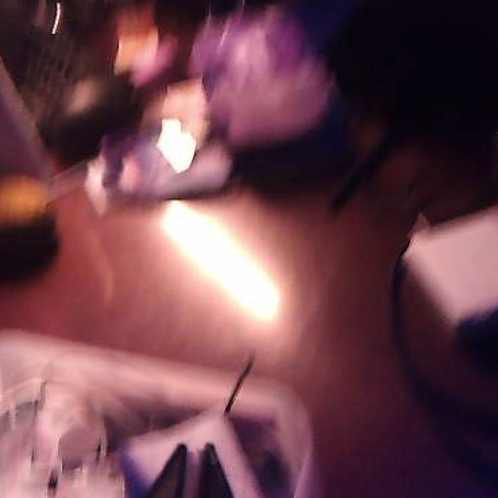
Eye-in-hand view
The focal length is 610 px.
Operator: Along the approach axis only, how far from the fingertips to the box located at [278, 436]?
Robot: Around 159mm to go.
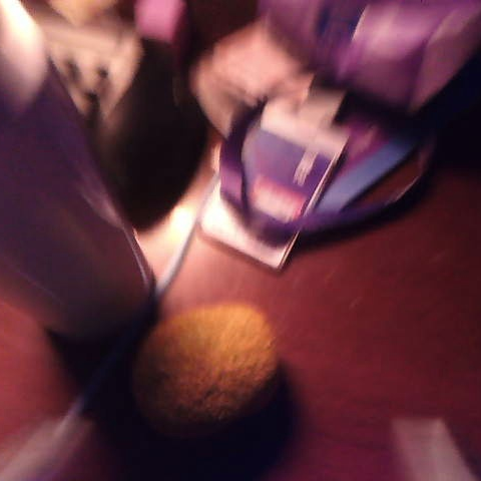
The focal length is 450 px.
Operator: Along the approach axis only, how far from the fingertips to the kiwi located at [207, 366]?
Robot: Around 87mm to go.
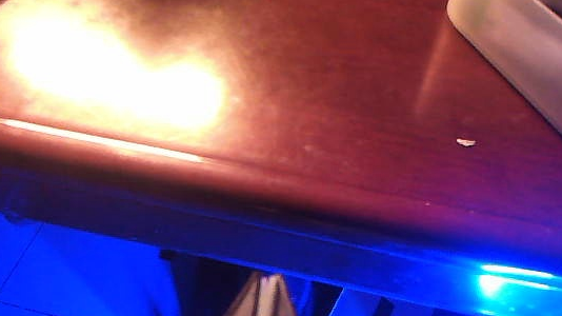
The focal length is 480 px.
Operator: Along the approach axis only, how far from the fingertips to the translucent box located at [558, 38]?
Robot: Around 128mm to go.
